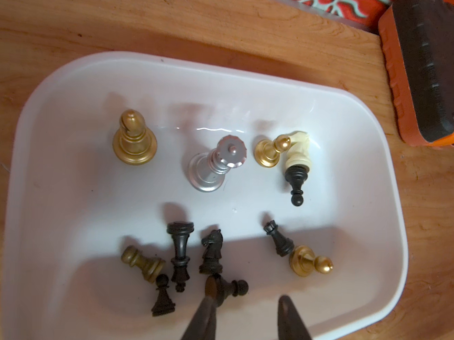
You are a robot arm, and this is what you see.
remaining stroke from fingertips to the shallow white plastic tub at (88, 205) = 71 millimetres
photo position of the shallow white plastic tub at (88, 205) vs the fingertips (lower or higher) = higher
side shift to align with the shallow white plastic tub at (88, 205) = left: 107 millimetres
